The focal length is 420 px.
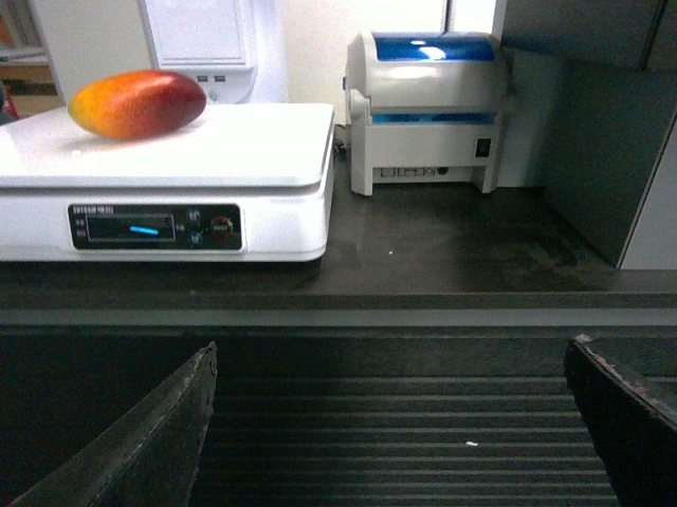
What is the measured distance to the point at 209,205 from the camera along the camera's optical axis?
0.317 m

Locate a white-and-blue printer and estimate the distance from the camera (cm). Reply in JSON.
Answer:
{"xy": [425, 111], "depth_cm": 45.9}

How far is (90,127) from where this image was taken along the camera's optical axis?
1.205 ft

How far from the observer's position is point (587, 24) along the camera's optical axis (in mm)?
286

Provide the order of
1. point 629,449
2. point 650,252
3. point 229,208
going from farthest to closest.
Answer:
point 650,252 → point 229,208 → point 629,449

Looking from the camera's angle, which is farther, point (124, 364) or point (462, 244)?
point (462, 244)

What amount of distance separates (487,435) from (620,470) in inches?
14.05

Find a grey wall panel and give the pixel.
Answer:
(603, 138)

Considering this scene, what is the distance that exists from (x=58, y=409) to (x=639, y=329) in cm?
50.0

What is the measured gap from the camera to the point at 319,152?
0.362m

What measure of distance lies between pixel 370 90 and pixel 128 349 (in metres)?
0.338

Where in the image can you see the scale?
(266, 148)

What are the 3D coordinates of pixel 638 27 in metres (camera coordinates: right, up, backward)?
(0.161, 0.130, -0.236)

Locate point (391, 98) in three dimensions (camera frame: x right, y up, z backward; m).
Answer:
(0.049, 0.173, -0.448)

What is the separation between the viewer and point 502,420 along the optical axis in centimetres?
39.7

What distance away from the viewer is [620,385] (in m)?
0.083

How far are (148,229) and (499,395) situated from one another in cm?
32.6

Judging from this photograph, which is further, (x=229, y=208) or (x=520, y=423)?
(x=520, y=423)

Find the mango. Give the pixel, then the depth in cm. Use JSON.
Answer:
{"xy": [139, 104], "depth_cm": 37.2}

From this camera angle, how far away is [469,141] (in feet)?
1.552

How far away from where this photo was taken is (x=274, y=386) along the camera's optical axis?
0.373m
